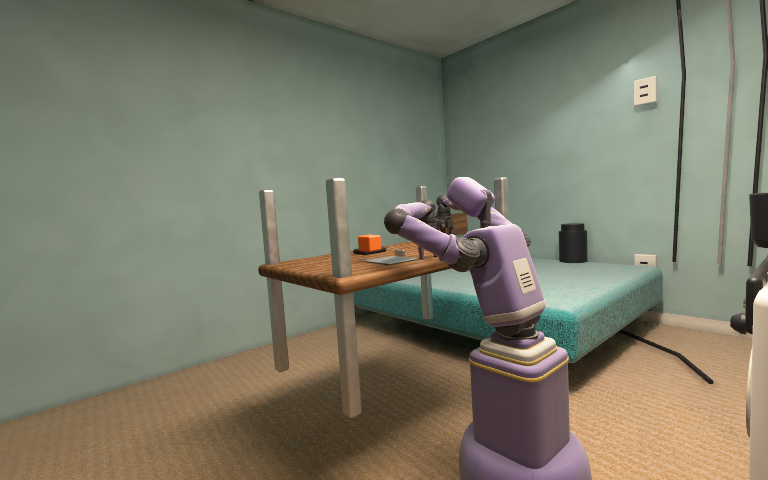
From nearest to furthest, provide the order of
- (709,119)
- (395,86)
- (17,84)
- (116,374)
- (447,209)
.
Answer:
(447,209)
(17,84)
(116,374)
(709,119)
(395,86)

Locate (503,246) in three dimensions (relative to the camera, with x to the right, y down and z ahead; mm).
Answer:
(389, 21, 1255)

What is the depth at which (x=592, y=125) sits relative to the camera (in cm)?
319.0

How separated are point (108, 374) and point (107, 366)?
5.1 cm

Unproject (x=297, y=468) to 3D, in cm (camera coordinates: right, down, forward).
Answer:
(-35.1, 92.8, 156.5)

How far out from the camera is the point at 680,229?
2.818 m

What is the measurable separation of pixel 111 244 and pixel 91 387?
2.852ft

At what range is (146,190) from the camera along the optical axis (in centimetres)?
248.6

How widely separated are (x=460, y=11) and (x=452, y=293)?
7.895 ft

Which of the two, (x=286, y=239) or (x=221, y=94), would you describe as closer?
(x=221, y=94)

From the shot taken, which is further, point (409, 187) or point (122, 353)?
point (409, 187)

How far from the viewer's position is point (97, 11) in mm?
2296

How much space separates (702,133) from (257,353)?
3526 millimetres

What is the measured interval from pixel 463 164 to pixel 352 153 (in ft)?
4.395

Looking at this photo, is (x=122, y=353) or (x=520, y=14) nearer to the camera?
(x=122, y=353)

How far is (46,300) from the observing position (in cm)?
218.4

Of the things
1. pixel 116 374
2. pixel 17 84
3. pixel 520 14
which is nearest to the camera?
pixel 17 84

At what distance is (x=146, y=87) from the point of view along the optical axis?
8.103 feet

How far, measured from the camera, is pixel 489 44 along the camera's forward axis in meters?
3.821

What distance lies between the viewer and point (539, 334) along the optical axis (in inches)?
51.05

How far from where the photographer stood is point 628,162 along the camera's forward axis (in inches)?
118.99

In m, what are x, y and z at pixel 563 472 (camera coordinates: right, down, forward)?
(0.550, 0.712, 1.181)

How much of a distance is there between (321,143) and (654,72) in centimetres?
260.5
